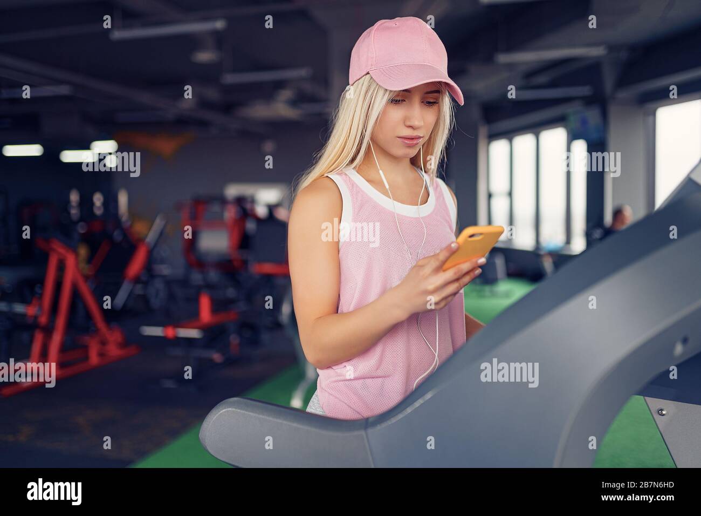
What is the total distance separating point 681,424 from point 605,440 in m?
2.37

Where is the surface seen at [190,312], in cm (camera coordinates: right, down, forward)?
(-217, 74, 794)

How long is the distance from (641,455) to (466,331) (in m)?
2.34

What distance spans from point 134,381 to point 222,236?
2.13m

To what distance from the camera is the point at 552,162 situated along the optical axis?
33.5 feet

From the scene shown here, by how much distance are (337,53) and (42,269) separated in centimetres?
397

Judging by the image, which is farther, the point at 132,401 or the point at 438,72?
the point at 132,401

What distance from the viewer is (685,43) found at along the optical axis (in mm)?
6770

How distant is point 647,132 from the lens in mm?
8367

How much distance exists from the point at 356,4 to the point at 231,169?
8.95 metres

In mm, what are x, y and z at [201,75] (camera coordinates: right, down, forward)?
(-2675, -3287, 10523)

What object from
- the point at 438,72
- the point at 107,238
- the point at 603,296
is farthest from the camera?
the point at 107,238

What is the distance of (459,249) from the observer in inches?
26.1

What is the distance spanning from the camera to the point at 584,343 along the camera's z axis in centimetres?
55

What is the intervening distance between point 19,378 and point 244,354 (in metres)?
1.80

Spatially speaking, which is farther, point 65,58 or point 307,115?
point 307,115

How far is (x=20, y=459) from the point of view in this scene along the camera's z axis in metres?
3.03

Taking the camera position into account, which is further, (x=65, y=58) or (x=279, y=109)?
(x=279, y=109)

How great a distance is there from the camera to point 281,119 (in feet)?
44.7

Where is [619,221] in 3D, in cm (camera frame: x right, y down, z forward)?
(325, -44, 705)

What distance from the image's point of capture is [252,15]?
7488 mm

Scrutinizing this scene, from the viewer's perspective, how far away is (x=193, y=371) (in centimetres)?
447

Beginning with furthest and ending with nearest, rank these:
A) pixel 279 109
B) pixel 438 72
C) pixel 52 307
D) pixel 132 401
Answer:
pixel 279 109, pixel 52 307, pixel 132 401, pixel 438 72
